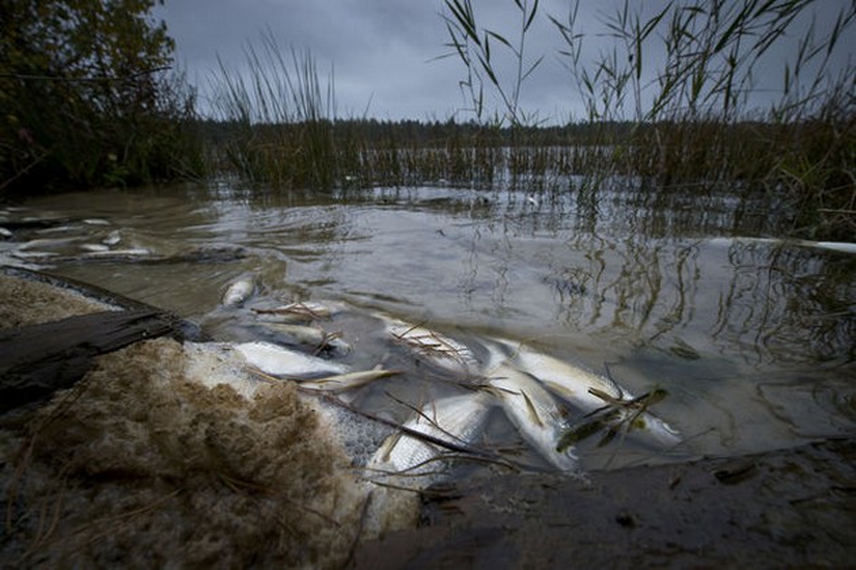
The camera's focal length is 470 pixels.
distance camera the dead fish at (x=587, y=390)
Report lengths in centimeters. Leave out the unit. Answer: 74
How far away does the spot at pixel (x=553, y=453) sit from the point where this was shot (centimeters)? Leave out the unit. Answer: 62
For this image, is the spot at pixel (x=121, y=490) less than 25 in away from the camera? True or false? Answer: true
